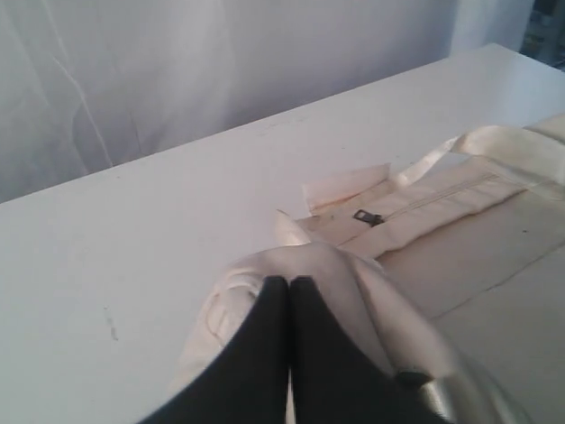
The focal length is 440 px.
**Question:** Say how far pixel (556,216) is from pixel (485,81). Answer in mm.
**Answer:** The distance is about 338 millimetres.

**Question:** For pixel (556,216) and pixel (546,366), whose distance to the camera is larger?
**Answer:** Farther: pixel (556,216)

**Question:** Checking: how far is pixel (539,210) from my camera right now, in mm?
**Answer:** It's 443 millimetres away.

**Question:** Please tell me the depth of pixel (302,104) as seen from the camera. Answer in mm.
**Answer:** About 731 millimetres.

**Question:** Of pixel (247,409) and pixel (104,46), is the latter farther from the camera?
**Answer:** Yes

**Question:** How far away does pixel (485,81) sit from the point where this was shot, in mm?
**Answer:** Depth: 697 millimetres.

**Question:** Let me check the distance from pixel (546,366) to pixel (247,409). Answer in mm.
**Answer:** Approximately 352 millimetres.

